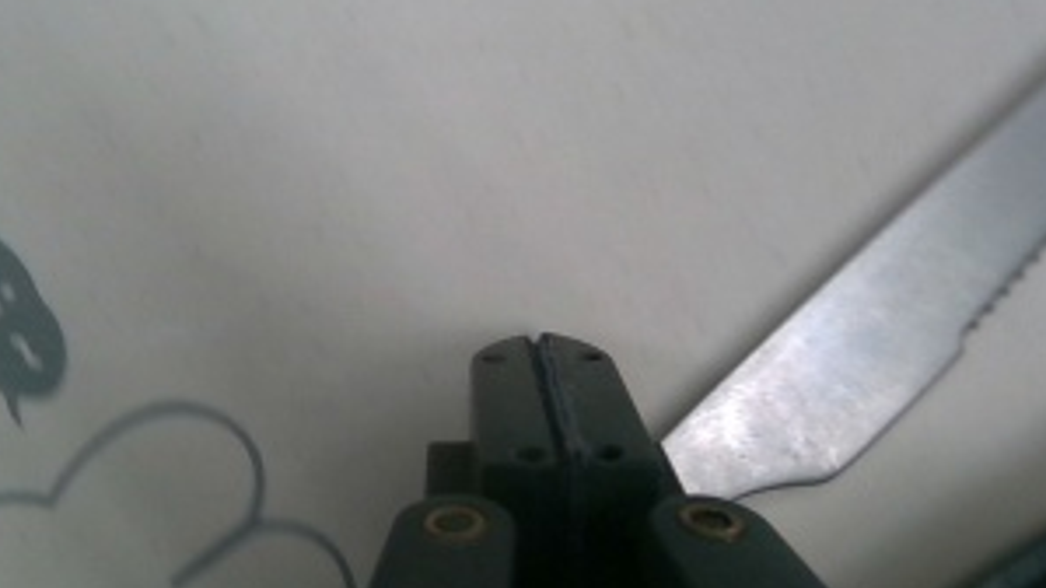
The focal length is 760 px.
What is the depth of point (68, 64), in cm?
11.6
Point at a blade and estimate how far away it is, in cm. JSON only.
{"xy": [865, 348], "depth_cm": 10.9}
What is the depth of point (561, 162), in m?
0.112
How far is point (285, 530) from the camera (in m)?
0.115
